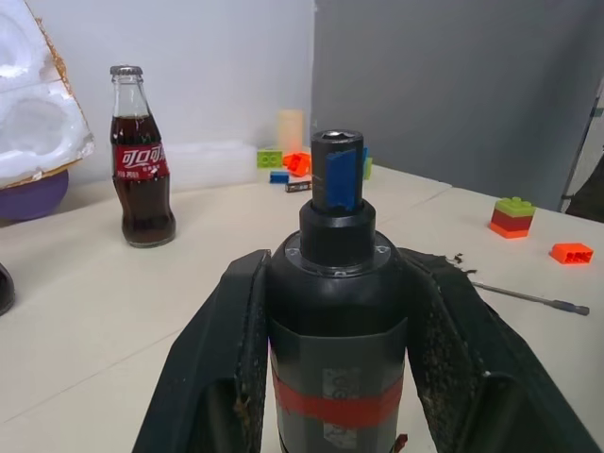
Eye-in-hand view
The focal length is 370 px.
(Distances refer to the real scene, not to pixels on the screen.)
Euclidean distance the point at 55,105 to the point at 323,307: 53.5 cm.
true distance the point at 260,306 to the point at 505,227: 47.0 cm.
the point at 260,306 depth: 7.6 cm.
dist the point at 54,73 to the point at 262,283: 53.3 cm.
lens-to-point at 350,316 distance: 7.4 cm.
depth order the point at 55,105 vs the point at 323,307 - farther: The point at 55,105.
